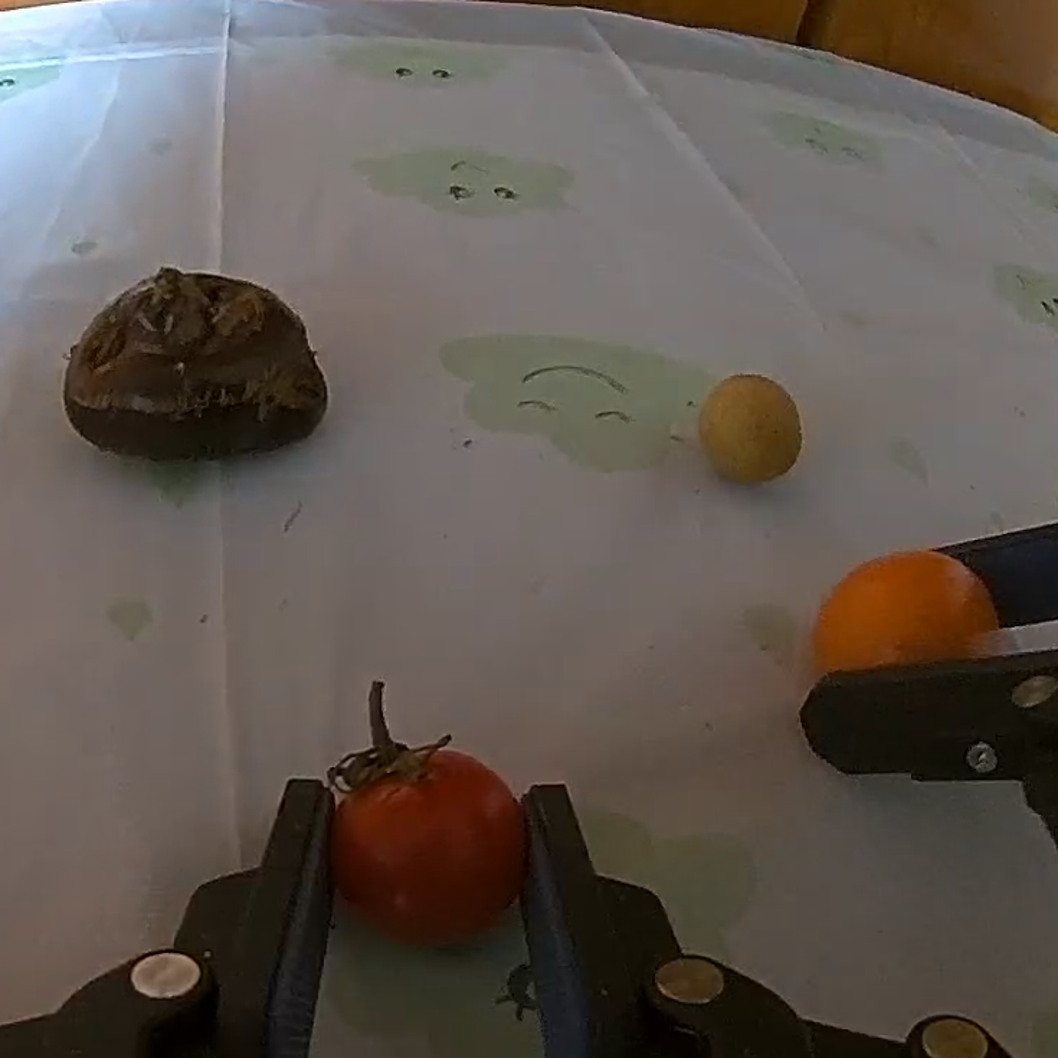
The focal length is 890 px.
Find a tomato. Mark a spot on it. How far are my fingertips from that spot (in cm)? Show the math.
Where the fingertips would meet: pixel (418, 804), depth ≈ 13.1 cm
Tomato: pixel (423, 828), depth ≈ 10.5 cm
Ahead = object depth - fingertip depth = 10.5 - 13.1 = -2.6 cm
Right of the fingertips ≈ 0.1 cm
Down from the fingertips ≈ -0.4 cm
Straight-line distance = sqrt(ahead^2 + right^2 + down^2) = sqrt((-2.6)^2 + 0.1^2 + (-0.4)^2) = 2.6 cm
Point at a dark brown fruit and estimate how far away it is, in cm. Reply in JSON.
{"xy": [199, 366], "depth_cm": 15.4}
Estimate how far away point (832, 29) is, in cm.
40.8
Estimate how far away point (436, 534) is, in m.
0.165
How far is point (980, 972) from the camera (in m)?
0.121
